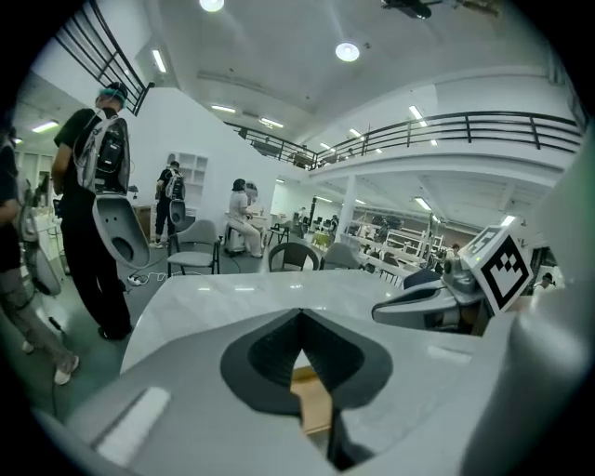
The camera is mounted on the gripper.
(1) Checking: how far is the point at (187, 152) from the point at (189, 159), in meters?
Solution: 0.18
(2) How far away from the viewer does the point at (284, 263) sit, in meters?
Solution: 1.63
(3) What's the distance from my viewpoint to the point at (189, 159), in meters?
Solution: 2.28
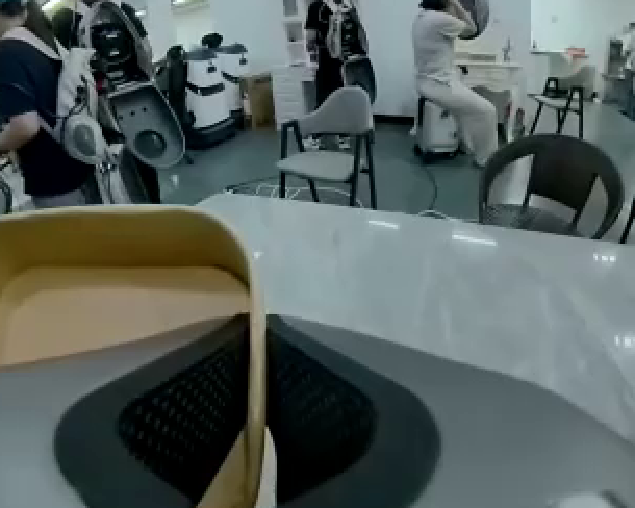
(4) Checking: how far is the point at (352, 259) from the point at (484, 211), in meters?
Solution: 0.92
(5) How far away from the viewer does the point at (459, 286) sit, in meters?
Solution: 0.47
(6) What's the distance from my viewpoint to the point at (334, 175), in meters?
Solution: 1.42
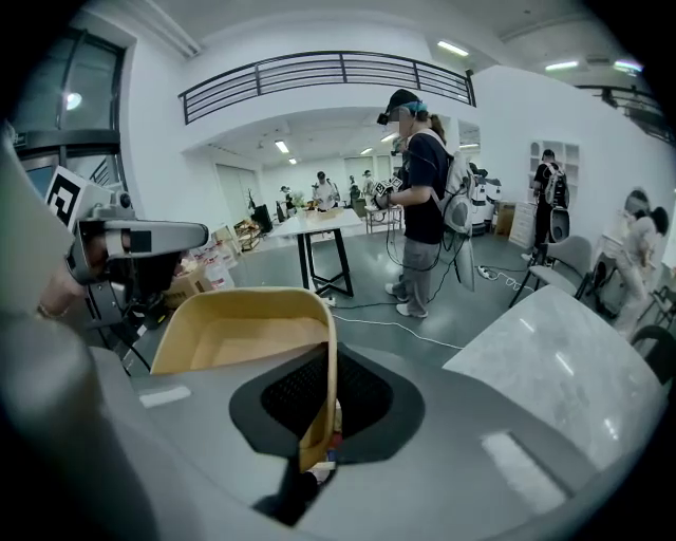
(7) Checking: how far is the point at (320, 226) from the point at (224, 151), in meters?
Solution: 4.63
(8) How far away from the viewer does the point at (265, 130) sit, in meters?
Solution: 2.66
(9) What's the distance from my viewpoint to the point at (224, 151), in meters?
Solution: 3.31
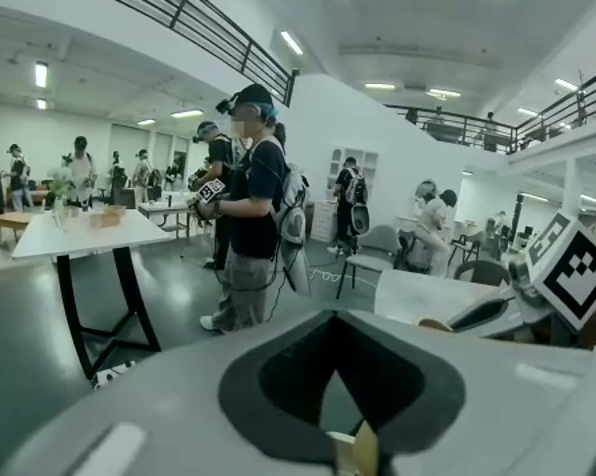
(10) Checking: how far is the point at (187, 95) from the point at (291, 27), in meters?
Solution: 3.08
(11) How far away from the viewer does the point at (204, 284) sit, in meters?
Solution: 1.91
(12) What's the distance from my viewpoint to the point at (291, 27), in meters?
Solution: 3.42
